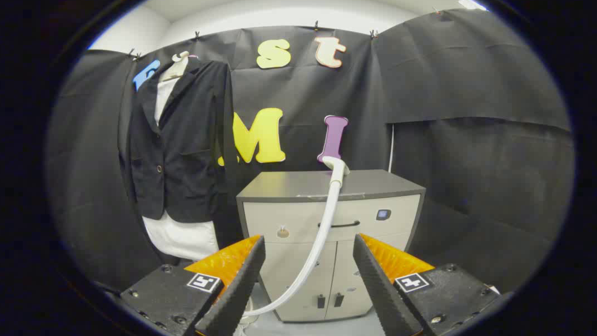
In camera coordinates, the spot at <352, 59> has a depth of 32.7 in.
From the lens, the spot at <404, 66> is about 24.3 in away.
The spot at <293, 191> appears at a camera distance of 18.4 in.
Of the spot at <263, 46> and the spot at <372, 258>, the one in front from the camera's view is the spot at <372, 258>.
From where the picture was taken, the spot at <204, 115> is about 18.7 in away.
